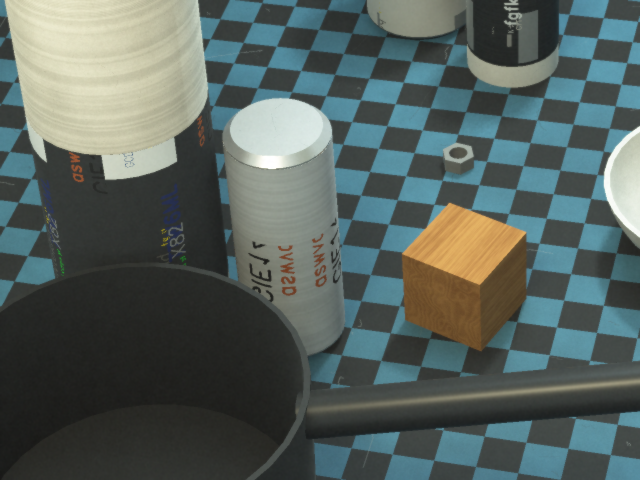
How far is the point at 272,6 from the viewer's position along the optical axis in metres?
1.419

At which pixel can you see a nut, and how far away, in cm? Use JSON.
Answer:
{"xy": [458, 158], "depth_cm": 129.9}

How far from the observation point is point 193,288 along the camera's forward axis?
1.105 meters

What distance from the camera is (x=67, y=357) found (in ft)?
3.702

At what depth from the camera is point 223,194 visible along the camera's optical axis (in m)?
1.288

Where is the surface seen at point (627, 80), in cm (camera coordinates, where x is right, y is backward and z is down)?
(17.9, -134.3, -9.3)

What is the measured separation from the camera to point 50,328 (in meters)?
1.113

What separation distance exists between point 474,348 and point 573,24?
0.285m

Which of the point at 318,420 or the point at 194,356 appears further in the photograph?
the point at 194,356

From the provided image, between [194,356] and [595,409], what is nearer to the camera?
[595,409]

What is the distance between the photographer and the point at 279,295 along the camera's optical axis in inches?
45.36

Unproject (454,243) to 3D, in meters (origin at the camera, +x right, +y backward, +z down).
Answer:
(0.068, -1.176, 0.002)

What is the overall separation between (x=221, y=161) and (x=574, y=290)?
0.736 ft

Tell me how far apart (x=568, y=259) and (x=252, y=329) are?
8.38 inches

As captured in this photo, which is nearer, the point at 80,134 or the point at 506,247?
the point at 80,134

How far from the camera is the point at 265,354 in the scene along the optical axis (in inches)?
43.37

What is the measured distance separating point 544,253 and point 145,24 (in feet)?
0.990

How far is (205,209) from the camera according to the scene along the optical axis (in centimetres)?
112.5
